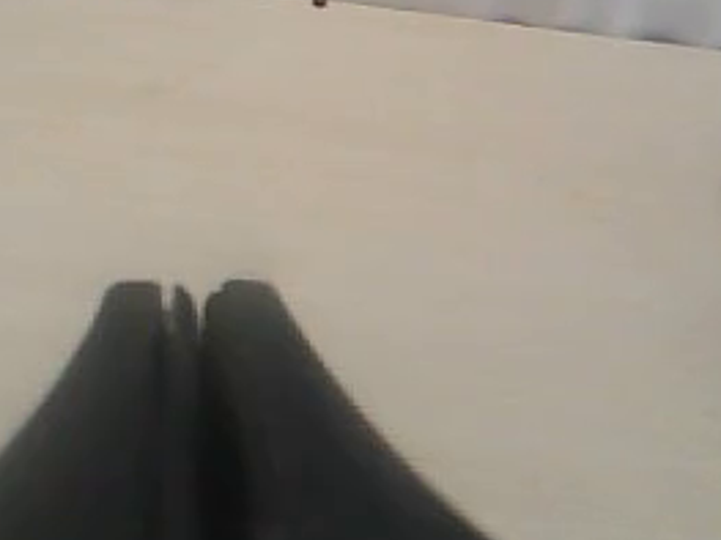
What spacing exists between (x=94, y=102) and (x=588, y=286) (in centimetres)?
21.0

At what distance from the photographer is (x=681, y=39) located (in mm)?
711

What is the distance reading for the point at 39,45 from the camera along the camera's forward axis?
1.913 ft

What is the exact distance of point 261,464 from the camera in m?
0.086

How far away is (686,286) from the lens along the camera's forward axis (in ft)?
1.739

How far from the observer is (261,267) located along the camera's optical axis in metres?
0.483

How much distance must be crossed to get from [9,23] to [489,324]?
26.5 centimetres

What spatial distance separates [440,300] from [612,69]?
234 millimetres

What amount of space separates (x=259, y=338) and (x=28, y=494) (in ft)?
0.093

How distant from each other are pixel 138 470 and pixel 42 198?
42.1 cm

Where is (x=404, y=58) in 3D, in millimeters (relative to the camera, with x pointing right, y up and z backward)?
(22, 100, -641)

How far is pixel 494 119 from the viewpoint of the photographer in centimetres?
60.8

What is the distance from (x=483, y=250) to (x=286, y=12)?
0.655 feet

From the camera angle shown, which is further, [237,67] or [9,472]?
[237,67]

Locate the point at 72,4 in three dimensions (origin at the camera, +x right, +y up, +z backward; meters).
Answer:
(-0.136, 0.125, -0.621)

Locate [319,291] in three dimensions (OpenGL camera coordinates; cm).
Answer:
(-1.4, -0.8, -48.0)

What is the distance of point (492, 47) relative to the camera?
2.193 ft

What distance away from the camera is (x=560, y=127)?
0.612 meters

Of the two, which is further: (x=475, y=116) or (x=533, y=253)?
(x=475, y=116)

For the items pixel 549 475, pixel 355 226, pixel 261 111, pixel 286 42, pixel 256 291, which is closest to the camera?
pixel 549 475

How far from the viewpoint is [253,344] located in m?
0.103

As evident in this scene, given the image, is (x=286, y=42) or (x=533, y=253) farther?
(x=286, y=42)

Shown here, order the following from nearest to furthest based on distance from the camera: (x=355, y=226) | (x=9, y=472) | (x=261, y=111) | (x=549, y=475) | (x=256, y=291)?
1. (x=9, y=472)
2. (x=549, y=475)
3. (x=256, y=291)
4. (x=355, y=226)
5. (x=261, y=111)
